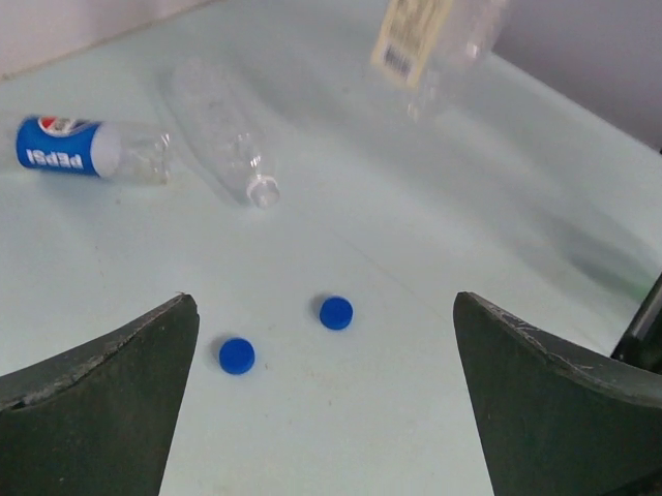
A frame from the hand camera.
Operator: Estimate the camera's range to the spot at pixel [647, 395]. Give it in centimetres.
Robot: Roughly 6.5 cm
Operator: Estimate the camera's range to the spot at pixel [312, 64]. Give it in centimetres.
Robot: Roughly 62.6 cm
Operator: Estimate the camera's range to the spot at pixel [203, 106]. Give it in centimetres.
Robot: Roughly 55.2 cm
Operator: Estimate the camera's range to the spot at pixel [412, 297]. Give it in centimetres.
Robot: Roughly 43.9 cm
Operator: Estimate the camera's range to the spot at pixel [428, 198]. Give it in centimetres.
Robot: Roughly 51.3 cm
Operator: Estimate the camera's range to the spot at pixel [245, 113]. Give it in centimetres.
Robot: Roughly 55.5 cm
